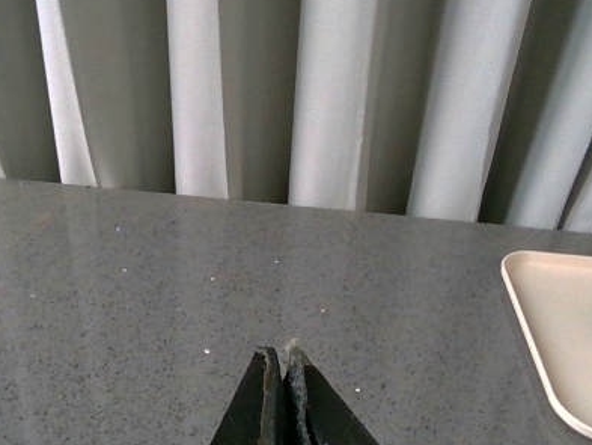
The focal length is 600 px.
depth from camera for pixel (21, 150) 26.9 inches
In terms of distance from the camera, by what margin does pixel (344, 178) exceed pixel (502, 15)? 4.6 inches
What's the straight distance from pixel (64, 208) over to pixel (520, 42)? 19.5 inches
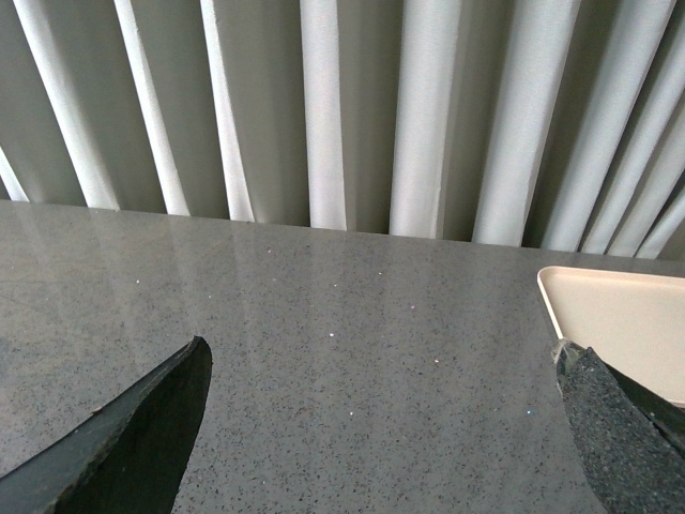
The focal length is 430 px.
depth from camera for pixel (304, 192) 27.8 inches
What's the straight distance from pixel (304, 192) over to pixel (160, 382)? 25.2 inches
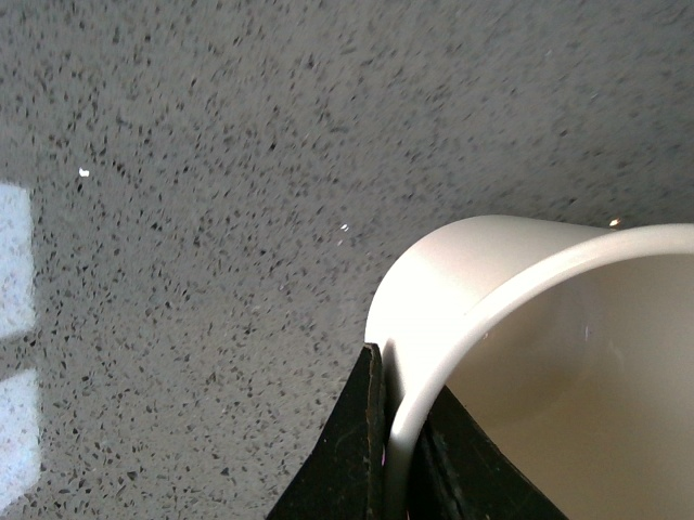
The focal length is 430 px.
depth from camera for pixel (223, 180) 6.4 inches
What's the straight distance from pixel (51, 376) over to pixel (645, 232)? 7.3 inches
